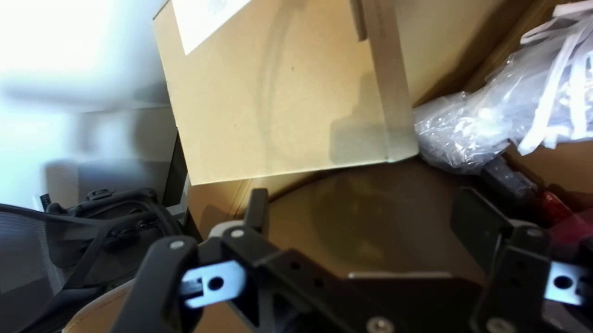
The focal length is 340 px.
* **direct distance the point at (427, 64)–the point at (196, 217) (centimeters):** 30.1
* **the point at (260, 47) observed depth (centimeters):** 21.4
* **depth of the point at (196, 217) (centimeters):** 40.4
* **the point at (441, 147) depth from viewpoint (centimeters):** 35.6
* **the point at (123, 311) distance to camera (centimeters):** 8.1
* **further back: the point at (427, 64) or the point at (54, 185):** point at (54, 185)
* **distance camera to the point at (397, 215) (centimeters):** 33.4
